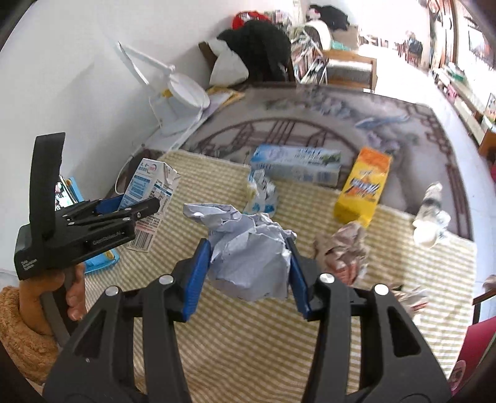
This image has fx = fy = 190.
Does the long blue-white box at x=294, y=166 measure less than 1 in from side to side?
no
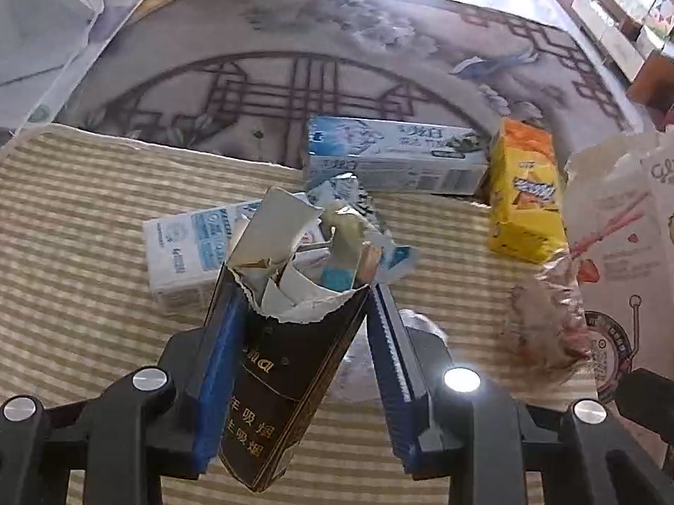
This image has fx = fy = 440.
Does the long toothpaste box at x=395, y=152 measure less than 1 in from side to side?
no
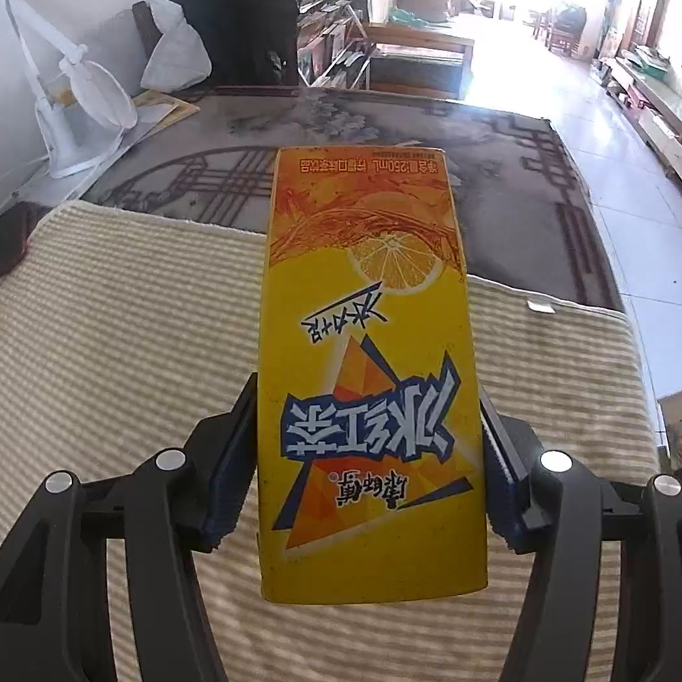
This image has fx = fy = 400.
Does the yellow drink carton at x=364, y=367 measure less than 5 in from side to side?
yes
